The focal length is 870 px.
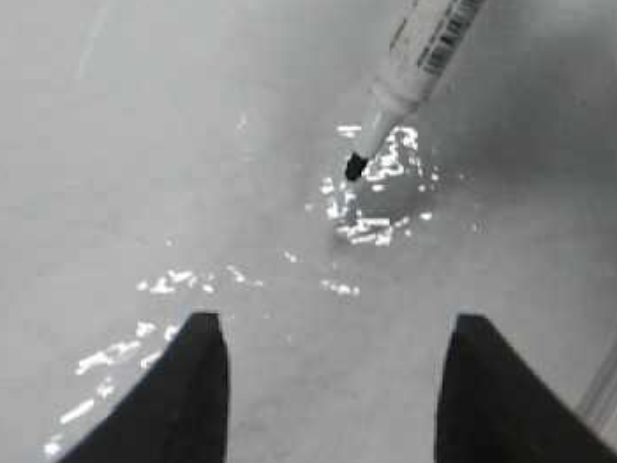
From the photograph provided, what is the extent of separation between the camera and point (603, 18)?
0.315m

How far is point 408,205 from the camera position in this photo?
24.9cm

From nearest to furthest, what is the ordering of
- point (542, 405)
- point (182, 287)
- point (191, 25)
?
1. point (542, 405)
2. point (182, 287)
3. point (191, 25)

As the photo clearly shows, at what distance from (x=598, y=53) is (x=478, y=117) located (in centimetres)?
6.9

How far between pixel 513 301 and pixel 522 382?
0.540 feet

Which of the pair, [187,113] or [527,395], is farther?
[187,113]

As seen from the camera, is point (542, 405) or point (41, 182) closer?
point (542, 405)

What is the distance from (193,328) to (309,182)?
133 millimetres

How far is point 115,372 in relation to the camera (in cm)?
20.0

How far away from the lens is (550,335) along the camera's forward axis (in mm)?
258

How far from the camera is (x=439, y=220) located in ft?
0.829

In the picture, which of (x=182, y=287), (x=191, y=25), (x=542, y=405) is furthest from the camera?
(x=191, y=25)

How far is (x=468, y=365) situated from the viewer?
103 millimetres

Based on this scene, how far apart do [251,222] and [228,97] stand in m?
0.036

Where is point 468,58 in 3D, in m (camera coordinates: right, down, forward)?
(0.052, -0.056, 0.278)

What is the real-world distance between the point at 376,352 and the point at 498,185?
0.071m

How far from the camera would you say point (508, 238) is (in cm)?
26.2

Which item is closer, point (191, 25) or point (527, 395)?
point (527, 395)

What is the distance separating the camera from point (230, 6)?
243 mm

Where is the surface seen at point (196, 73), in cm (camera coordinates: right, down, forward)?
(-3.0, -4.3, 23.2)

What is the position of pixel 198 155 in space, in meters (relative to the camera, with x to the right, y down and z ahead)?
(-0.028, -0.020, 0.225)

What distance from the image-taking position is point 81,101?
21.5 cm
